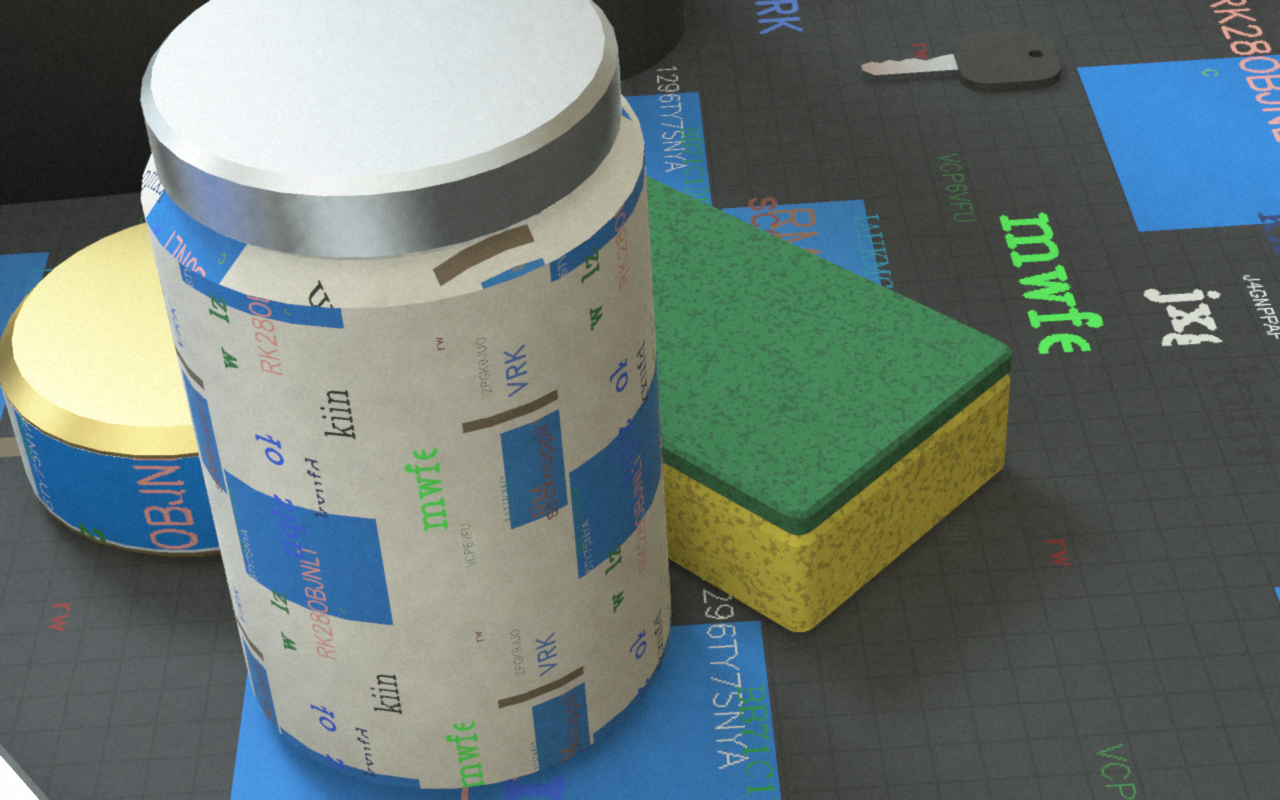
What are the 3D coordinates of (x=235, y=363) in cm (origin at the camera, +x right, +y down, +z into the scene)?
(-6.4, -0.6, 35.2)

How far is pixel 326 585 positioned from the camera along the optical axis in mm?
376

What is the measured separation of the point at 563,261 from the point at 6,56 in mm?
255

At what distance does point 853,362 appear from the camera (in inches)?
17.78

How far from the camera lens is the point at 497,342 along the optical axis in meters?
0.34

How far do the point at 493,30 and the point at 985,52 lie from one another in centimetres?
27.2

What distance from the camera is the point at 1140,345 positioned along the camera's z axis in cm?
50.4

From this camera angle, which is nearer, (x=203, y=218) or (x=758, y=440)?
(x=203, y=218)

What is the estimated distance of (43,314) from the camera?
474mm

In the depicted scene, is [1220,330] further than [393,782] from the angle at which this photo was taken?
Yes

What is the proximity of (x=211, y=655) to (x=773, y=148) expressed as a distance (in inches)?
8.39

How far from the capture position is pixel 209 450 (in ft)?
1.24

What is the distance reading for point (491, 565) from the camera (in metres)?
0.37

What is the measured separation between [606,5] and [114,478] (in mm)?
209

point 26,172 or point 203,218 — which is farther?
point 26,172

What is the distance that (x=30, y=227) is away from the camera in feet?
1.85

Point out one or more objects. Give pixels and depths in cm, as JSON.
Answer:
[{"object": "sponge", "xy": [806, 413], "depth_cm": 44.0}]

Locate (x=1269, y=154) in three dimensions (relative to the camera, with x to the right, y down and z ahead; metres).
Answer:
(0.158, -0.062, 0.562)
